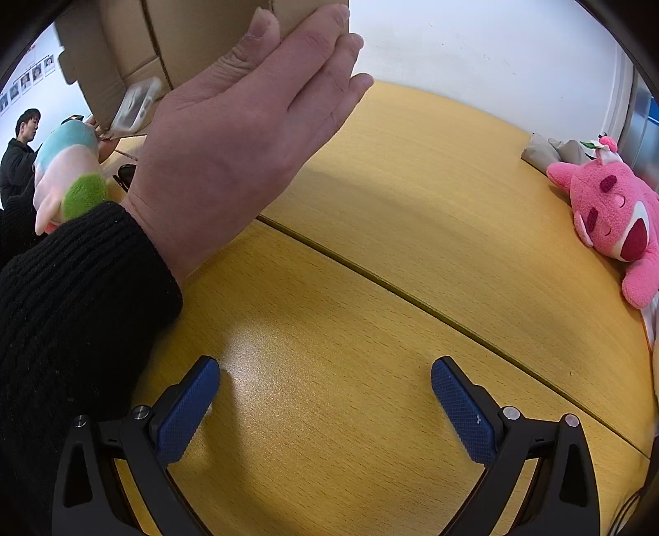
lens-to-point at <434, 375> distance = 106 mm
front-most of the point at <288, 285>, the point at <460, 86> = the point at <288, 285>
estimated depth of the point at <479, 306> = 132 mm
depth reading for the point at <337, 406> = 106 mm
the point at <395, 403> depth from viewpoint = 107 mm
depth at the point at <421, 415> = 103 mm
